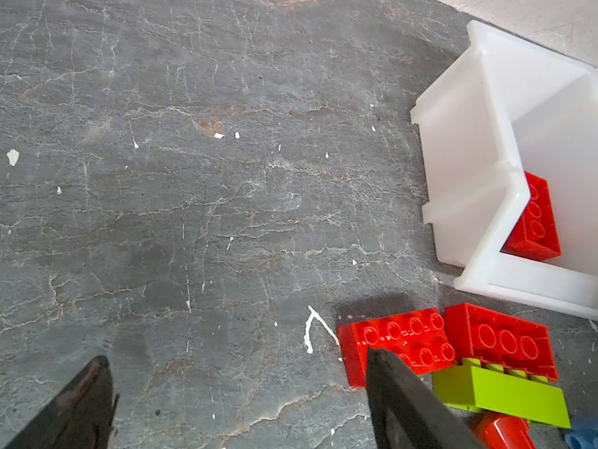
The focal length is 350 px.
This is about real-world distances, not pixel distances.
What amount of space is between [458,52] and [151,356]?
41.1 cm

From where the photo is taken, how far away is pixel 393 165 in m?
0.300

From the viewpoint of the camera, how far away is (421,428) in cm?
7.8

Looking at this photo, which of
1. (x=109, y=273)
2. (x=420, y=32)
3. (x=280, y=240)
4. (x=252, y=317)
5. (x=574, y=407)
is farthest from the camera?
(x=420, y=32)

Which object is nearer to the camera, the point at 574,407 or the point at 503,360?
the point at 503,360

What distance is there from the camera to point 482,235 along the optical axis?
0.235 metres

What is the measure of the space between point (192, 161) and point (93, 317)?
0.108 metres

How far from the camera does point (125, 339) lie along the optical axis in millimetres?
181

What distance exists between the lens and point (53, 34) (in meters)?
0.216

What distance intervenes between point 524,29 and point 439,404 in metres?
0.573

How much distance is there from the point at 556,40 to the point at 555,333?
40.7 centimetres

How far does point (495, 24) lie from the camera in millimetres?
489

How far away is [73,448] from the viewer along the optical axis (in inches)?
2.88

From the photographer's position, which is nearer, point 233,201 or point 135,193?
point 135,193

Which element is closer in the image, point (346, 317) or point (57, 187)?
point (57, 187)

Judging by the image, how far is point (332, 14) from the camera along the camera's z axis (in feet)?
1.120

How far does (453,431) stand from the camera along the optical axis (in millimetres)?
74

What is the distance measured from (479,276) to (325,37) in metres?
0.229

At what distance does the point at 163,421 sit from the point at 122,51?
0.230 metres

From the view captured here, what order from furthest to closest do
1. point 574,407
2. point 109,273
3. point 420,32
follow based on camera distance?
point 420,32
point 574,407
point 109,273

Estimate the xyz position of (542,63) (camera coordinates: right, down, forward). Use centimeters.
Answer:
(19.1, -12.1, 29.9)

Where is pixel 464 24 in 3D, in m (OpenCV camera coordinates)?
(0.192, -0.223, 0.424)

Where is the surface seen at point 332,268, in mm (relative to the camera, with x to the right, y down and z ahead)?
(20, 26, 245)
